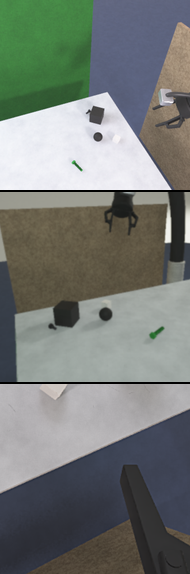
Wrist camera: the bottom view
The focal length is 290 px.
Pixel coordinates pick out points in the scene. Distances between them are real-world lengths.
direct distance the point at [101, 436]–the point at [31, 544] ... 681mm
closer one (the point at [122, 534], the point at [13, 400]) ... The point at [13, 400]
the point at [57, 417] depth from viewpoint ... 350mm
the point at [31, 548] depth (from camera) ... 958mm
